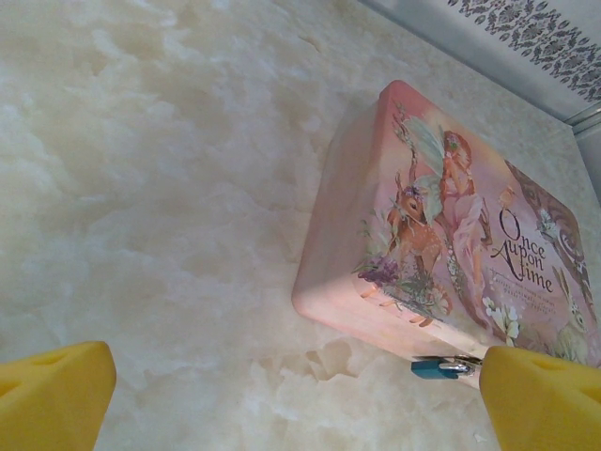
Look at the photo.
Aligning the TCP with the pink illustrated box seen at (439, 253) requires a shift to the right.
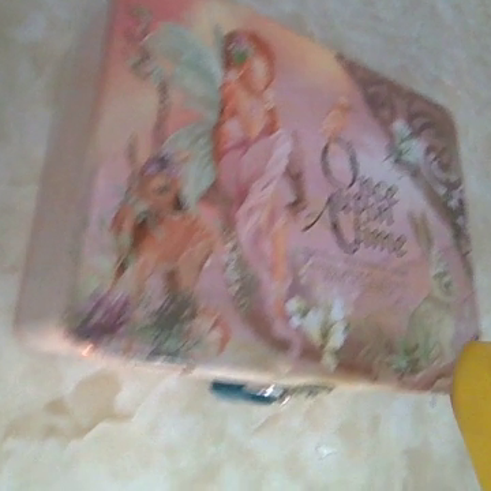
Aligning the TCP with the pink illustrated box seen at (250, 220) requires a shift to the right.
